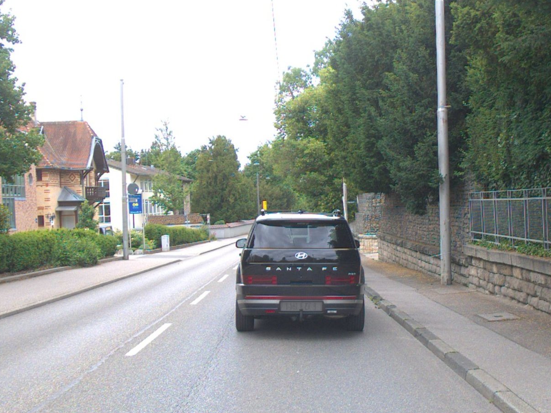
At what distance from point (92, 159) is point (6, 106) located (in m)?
41.8

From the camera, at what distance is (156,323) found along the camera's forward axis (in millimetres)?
12167

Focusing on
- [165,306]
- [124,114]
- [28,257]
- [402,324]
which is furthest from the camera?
[124,114]

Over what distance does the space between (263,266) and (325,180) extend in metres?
41.2

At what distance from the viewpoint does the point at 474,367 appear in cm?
750

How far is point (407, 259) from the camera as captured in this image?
77.3 feet

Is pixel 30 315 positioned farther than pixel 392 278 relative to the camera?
No

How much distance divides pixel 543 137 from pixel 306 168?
42708mm

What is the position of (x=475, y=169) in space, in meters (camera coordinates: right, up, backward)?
(4.17, 0.73, -15.22)

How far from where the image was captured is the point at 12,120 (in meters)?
23.5

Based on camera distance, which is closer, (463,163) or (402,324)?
(402,324)

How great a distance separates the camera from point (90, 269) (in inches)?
1209

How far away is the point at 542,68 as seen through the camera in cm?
1009

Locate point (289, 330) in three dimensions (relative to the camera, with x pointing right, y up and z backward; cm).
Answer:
(20, -163, -1008)

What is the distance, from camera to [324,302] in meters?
9.83

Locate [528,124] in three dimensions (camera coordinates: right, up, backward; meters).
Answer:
(4.00, 1.24, -11.52)

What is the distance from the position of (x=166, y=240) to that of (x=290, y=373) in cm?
4349

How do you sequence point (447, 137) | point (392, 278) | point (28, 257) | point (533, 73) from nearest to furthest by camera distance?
point (533, 73)
point (447, 137)
point (392, 278)
point (28, 257)

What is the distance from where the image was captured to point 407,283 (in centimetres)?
1805

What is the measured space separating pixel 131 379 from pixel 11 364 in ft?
7.81

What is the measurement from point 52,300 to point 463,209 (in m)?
9.92

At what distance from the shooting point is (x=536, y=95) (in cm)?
1135
